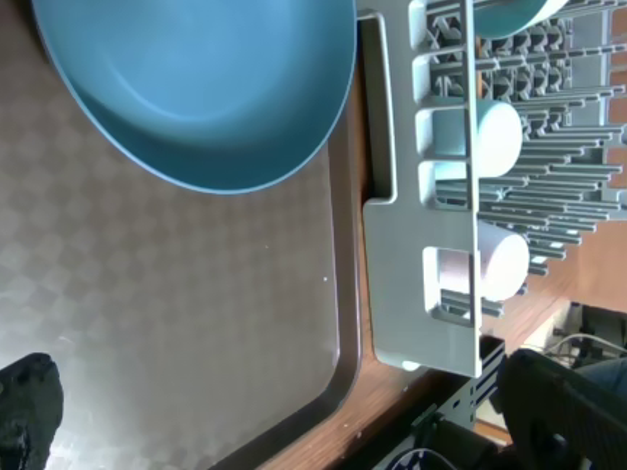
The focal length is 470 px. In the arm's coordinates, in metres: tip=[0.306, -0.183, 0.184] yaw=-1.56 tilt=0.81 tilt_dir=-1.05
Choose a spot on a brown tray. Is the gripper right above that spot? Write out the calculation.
Brown tray: pixel (144, 327)
Going straight down, the gripper lands at: (17, 246)
Gap right in the picture ≈ 0.067 m
Gap up in the picture ≈ -0.057 m
Picture right, in the arm's axes = (cos(yaw), sin(yaw)) = (cos(-1.56), sin(-1.56)) = (0.011, -1.000)
Picture up, in the arm's axes = (-sin(yaw), cos(yaw)) = (1.000, 0.011)
Move = gap right × picture right + gap up × picture up = 0.067 × (0.011, -1.000) + (-0.057) × (1.000, 0.011) = (-0.056, -0.068) m
Target = tip + move = (0.306, -0.183) + (-0.056, -0.068) = (0.250, -0.251) m
Length of the move = √((-0.056)² + (-0.068)²) = 0.088 m
Lined up (within 0.02 m)? 0.088 ≥ 0.02, so no
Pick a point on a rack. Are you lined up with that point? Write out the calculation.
Rack: pixel (418, 240)
Going straight down, the gripper lands at: (17, 246)
Gap right in the picture ≈ 0.283 m
Gap up in the picture ≈ -0.018 m
Picture right, in the arm's axes = (cos(yaw), sin(yaw)) = (cos(-1.56), sin(-1.56)) = (0.011, -1.000)
Picture up, in the arm's axes = (-sin(yaw), cos(yaw)) = (1.000, 0.011)
Move = gap right × picture right + gap up × picture up = 0.283 × (0.011, -1.000) + (-0.018) × (1.000, 0.011) = (-0.015, -0.283) m
Target = tip + move = (0.306, -0.183) + (-0.015, -0.283) = (0.291, -0.466) m
Length of the move = √((-0.015)² + (-0.283)²) = 0.283 m
Lined up (within 0.02 m)? 0.283 ≥ 0.02, so no
